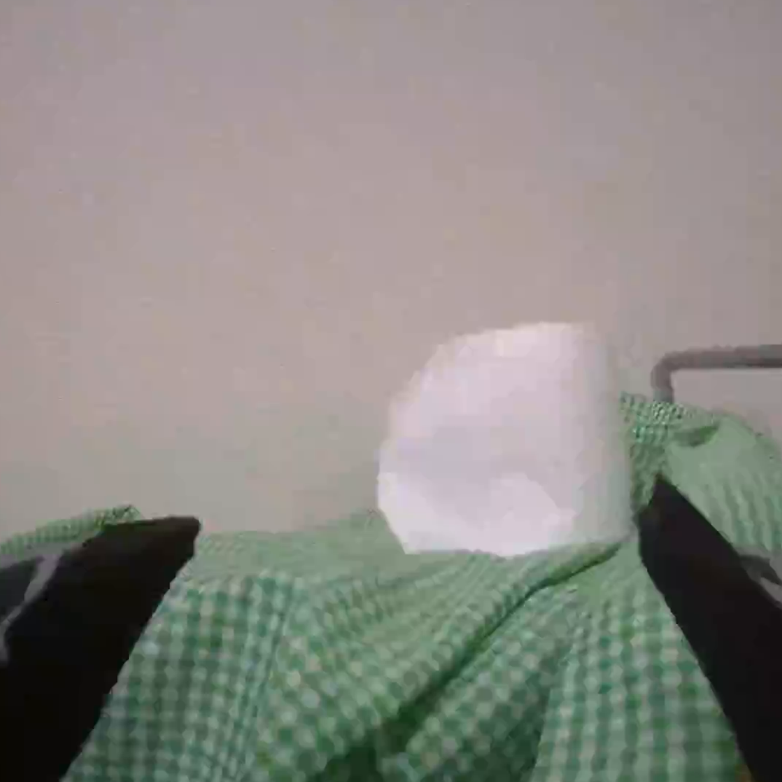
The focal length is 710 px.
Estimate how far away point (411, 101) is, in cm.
58.4
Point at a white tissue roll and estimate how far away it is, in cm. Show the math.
Pixel: (507, 443)
Endpoints: (379, 458), (623, 427)
Size in the image = sqrt((623 - 379)^2 + (458 - 427)^2) = 246 px
Real size: about 11.1 cm
Depth = focal length * real size / size in the image = 710 * 11.1 / 246 = 32.0 cm
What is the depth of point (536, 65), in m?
0.583
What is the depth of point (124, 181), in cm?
58.5
